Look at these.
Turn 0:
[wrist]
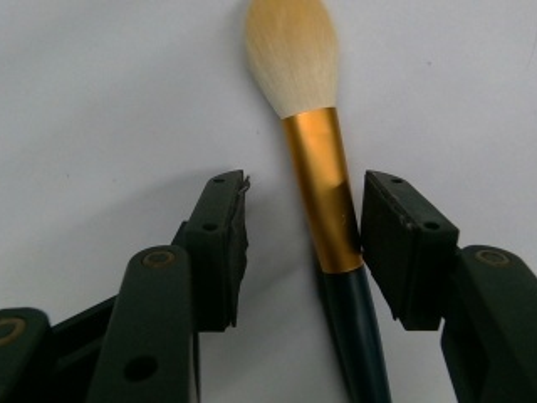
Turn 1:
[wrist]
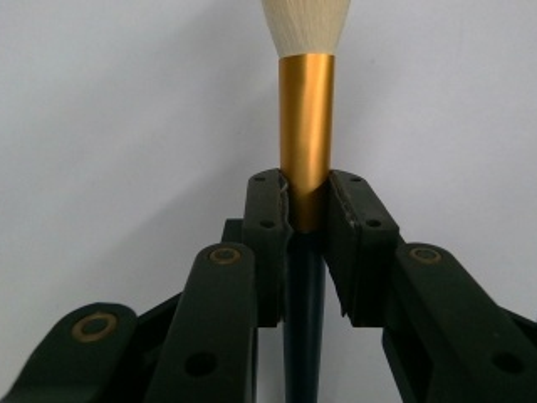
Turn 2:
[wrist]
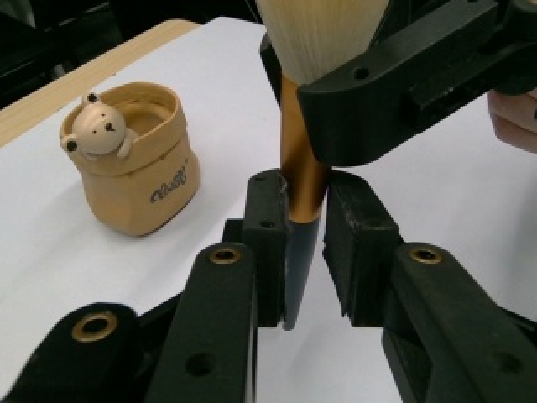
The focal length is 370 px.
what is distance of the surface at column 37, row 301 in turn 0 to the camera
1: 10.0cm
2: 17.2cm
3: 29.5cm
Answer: 1
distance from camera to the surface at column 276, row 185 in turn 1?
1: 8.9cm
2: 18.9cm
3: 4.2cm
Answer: 1
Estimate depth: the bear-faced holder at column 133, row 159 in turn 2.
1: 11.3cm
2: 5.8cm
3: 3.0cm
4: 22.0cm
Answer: 4
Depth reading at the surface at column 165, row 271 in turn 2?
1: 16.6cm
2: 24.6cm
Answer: 2
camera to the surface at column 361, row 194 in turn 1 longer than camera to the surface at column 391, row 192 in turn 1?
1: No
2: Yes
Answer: 1
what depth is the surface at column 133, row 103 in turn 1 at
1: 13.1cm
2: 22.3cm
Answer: 1
